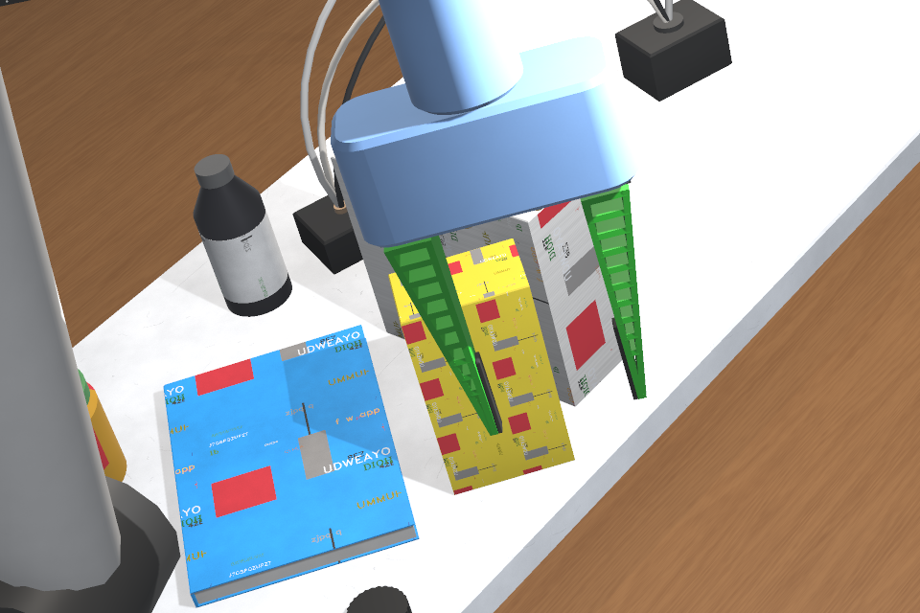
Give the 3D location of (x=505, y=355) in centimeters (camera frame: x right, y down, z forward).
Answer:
(3.2, 3.4, 144.0)

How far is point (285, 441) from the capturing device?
1.58 metres

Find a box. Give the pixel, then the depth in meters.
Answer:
[507,368], 1.447 meters

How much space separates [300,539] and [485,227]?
0.859 ft

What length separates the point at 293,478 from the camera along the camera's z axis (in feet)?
5.05

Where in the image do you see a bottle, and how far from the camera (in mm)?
(239, 239), 1686 mm

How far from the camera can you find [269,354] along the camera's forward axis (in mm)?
1663

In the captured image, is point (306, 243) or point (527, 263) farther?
point (306, 243)

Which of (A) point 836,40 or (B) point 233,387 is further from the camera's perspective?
(A) point 836,40

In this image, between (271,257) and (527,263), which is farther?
(271,257)

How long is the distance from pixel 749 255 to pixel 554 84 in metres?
0.75

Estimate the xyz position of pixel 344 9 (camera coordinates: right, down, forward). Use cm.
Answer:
(-22.4, -57.6, 399.1)

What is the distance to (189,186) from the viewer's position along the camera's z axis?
3.62 m

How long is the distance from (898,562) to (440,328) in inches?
66.92

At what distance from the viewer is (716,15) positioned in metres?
1.84

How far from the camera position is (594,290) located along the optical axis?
1.53 metres

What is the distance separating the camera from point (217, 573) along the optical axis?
1479 mm

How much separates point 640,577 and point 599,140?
1.78 meters

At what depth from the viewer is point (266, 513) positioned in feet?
4.97
